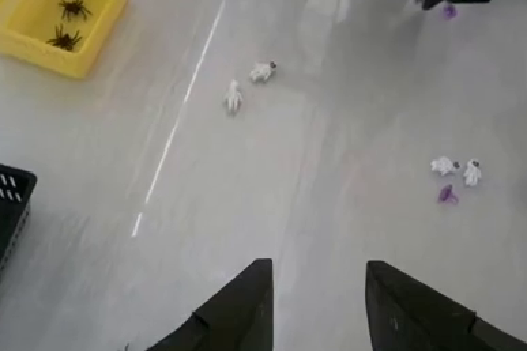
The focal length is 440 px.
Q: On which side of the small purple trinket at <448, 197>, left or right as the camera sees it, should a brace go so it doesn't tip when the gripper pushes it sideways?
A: Right
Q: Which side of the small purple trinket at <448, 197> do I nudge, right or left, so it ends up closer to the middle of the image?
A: Right
